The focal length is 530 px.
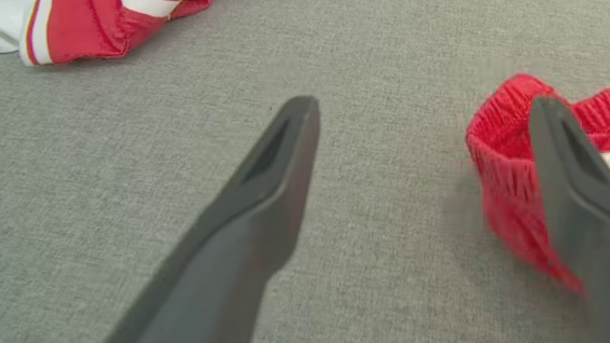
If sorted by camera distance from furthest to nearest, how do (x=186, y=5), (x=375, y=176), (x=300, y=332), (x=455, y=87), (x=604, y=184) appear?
(x=186, y=5), (x=455, y=87), (x=375, y=176), (x=300, y=332), (x=604, y=184)

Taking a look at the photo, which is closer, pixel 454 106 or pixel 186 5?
pixel 454 106

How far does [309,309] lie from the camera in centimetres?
20.5

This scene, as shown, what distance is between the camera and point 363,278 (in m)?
0.21

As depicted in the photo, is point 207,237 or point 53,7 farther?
point 53,7

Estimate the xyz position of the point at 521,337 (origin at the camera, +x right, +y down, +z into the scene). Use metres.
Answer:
(0.078, 0.061, 0.190)

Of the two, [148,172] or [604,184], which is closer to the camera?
[604,184]

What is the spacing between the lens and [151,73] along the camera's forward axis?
28.4cm

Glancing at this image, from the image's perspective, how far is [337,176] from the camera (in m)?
0.24

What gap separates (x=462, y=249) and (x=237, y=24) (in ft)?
0.59

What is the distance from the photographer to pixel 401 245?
214mm

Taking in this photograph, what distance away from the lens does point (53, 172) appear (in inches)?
9.93

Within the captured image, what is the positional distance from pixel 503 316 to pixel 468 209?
1.77 inches

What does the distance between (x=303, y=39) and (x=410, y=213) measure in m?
0.12

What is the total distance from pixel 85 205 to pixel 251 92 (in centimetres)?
8.7

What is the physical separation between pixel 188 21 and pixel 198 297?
26.2 centimetres

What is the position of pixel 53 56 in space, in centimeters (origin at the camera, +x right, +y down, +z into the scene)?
(-12.4, -5.8, 28.2)

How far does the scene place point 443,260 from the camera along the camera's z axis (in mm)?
209

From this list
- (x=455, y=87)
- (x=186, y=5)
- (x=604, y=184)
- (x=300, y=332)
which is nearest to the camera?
(x=604, y=184)

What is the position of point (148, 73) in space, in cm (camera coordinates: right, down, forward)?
(-7.9, -5.1, 28.4)

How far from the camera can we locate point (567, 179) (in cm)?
8.1

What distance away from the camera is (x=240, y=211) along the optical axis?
8.5cm

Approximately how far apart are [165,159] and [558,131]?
19.2cm
